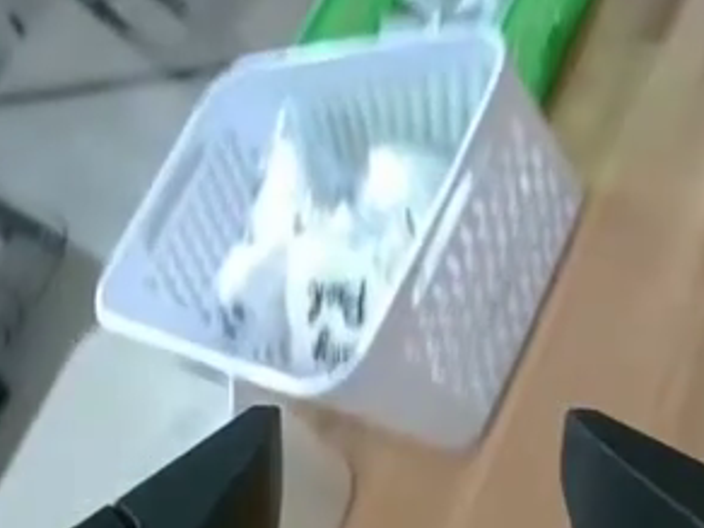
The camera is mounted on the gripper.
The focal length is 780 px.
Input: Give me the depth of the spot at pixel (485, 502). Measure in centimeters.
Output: 28.1 centimeters, roughly.
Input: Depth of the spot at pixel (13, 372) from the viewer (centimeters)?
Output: Estimated at 259.8 centimeters.
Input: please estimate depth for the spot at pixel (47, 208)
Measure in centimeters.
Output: 325.1 centimeters or so.
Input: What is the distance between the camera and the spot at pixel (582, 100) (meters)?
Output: Somewhere near 0.360 meters.
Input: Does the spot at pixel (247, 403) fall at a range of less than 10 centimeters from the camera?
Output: No
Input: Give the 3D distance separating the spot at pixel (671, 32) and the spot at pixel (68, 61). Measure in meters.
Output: I get 4.192 meters.
